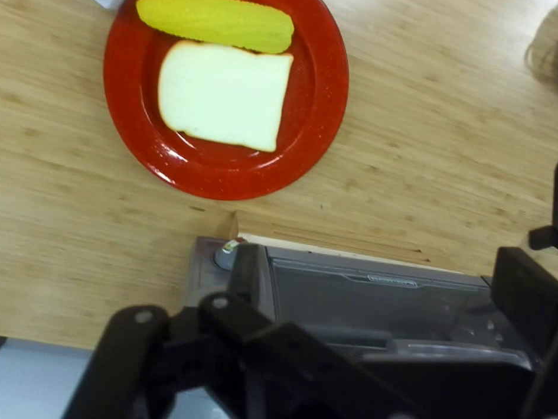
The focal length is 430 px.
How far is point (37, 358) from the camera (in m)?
0.659
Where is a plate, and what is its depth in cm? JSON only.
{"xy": [218, 171], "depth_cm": 50.3}
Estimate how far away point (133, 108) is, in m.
0.456
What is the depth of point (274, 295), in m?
0.405
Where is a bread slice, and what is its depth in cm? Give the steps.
Pixel: (224, 83)
Endpoints: (159, 80), (282, 104)
Span in pixels = sqrt((282 - 159)^2 + (104 - 80)^2) = 125 px
True span: about 13.1 cm
Depth = focal length * true span / span in pixels = 430 * 13.1 / 125 = 45.1 cm
